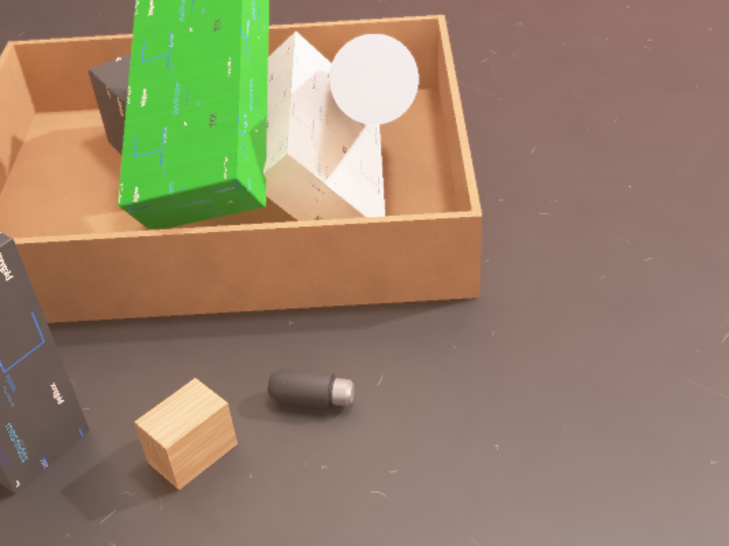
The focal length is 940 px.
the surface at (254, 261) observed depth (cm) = 66
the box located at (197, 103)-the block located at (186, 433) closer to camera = block
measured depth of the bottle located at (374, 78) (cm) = 64
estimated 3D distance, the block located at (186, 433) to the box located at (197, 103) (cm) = 24
